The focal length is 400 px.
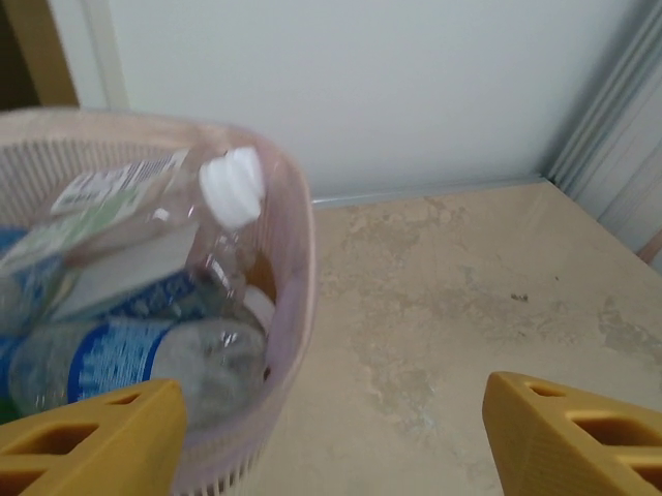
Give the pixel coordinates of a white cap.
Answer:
[230,186]

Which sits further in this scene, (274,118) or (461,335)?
(274,118)

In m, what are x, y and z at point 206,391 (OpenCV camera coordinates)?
(-0.054, 0.066, 0.181)

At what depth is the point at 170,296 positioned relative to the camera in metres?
0.25

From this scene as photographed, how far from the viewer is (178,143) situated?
1.012 ft

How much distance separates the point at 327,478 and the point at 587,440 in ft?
1.37

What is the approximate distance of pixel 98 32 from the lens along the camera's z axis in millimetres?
520

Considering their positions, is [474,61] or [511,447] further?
[474,61]

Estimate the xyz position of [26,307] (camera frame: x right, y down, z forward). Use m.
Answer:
(-0.187, 0.039, 0.249)

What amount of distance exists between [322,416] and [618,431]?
1.409ft

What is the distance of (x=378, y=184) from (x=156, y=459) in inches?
32.49

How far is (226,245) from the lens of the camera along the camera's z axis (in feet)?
0.91

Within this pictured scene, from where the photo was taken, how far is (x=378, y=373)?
51.2 centimetres

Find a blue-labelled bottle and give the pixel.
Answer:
[125, 360]

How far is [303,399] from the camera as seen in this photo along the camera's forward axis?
18.69 inches

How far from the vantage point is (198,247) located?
0.26 m

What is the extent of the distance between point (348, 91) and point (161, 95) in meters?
0.30

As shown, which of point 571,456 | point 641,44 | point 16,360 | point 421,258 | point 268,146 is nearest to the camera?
point 571,456

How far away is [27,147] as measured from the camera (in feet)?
0.97
